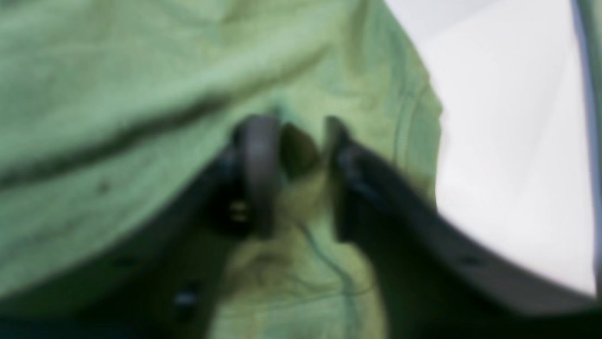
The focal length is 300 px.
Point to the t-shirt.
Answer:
[115,72]

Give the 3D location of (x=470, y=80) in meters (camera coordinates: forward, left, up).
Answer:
(0.201, -0.116, 0.061)

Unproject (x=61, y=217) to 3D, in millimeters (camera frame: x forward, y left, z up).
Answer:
(146, 118, -24)

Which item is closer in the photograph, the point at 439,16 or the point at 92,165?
the point at 92,165

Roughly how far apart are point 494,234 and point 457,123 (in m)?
0.07

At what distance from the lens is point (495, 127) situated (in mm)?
199

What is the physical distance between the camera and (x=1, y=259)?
140 millimetres

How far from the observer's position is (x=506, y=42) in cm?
20.6

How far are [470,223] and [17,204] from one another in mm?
252

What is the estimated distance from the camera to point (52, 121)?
0.15 m

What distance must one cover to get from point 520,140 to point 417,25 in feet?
0.34

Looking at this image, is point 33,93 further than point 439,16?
No

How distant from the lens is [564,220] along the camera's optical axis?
0.20 metres

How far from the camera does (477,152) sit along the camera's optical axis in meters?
0.20

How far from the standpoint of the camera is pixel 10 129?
144 millimetres

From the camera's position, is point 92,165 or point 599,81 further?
point 599,81

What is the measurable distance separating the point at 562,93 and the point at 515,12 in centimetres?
6.6

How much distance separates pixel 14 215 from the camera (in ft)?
0.47
